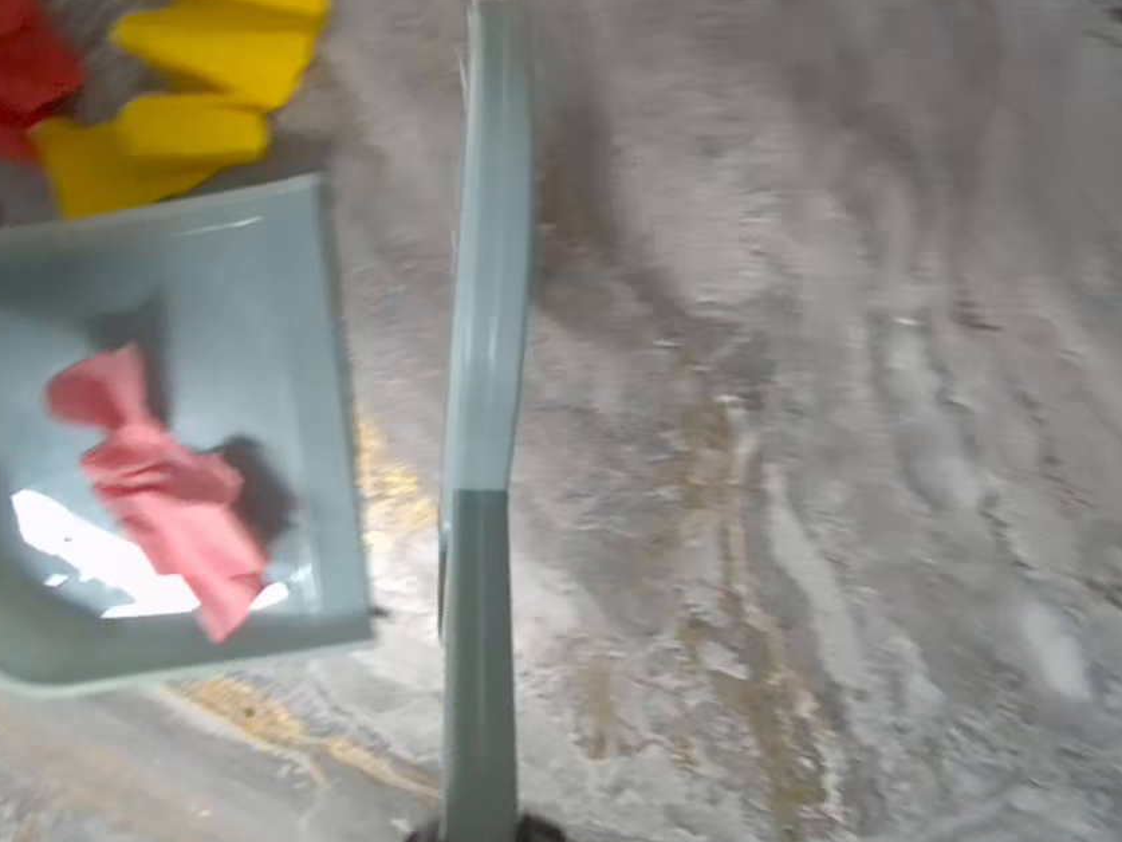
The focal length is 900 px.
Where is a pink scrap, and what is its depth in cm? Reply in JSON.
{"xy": [170, 488], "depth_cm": 26.1}
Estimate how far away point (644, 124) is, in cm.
24.3
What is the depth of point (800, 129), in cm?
24.1
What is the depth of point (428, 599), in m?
0.274
